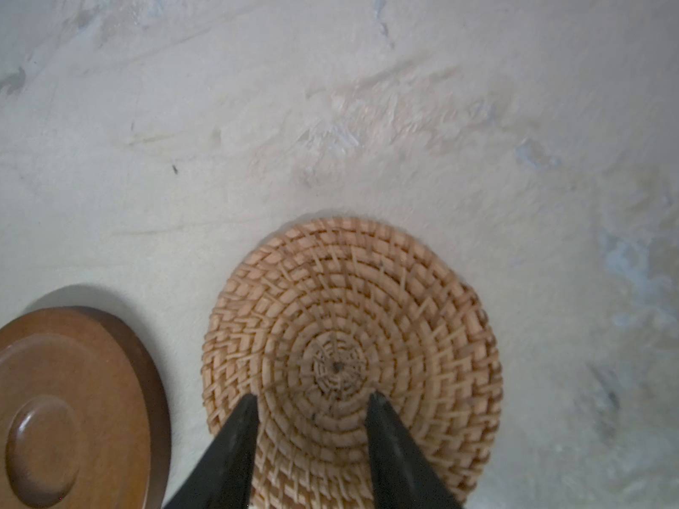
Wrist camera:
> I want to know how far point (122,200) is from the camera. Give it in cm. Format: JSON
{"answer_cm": 13.0}
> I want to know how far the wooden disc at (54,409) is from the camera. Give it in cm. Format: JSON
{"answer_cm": 11.5}
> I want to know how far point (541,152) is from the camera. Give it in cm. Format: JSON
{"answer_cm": 11.1}
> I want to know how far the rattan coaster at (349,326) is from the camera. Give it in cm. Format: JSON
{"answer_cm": 10.5}
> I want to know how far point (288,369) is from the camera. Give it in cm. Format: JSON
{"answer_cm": 10.5}
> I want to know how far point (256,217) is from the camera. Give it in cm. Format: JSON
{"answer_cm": 12.1}
